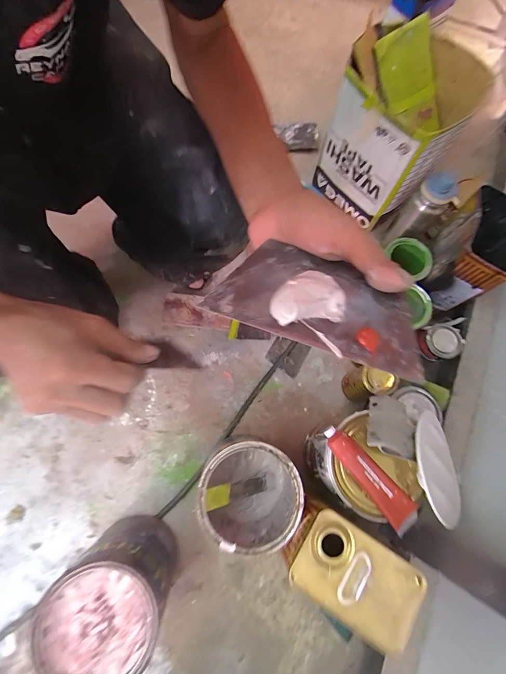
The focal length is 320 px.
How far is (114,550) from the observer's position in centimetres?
47.8

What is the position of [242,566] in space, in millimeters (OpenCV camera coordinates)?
(-21, 447, 624)

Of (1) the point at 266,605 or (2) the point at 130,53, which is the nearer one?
(2) the point at 130,53

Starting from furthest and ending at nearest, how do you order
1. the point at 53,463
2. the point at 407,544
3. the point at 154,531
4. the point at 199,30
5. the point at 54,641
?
the point at 53,463, the point at 154,531, the point at 407,544, the point at 54,641, the point at 199,30

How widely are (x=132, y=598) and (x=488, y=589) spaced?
0.449 meters

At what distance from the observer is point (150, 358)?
1.024 feet

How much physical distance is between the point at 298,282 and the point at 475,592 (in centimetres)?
44.7

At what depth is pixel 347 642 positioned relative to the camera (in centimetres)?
57.8

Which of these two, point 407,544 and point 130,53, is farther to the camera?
point 407,544

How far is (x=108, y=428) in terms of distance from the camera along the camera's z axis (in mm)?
690

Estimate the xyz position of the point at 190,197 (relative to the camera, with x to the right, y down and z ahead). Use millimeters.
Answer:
(-71, -158, 362)

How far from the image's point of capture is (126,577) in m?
0.442

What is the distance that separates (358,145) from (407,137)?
0.125 metres

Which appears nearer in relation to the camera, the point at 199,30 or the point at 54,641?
the point at 199,30

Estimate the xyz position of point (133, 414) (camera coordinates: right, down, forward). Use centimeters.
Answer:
(-26.2, 17.0, 70.1)

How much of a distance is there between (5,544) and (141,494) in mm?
263

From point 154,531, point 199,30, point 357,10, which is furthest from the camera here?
point 357,10

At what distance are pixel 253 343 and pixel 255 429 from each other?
0.193 m

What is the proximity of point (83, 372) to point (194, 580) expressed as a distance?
0.570 metres

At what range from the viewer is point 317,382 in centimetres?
73.1

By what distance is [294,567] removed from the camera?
0.421 meters

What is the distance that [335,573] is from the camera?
42.1cm

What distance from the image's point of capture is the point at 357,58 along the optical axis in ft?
1.937
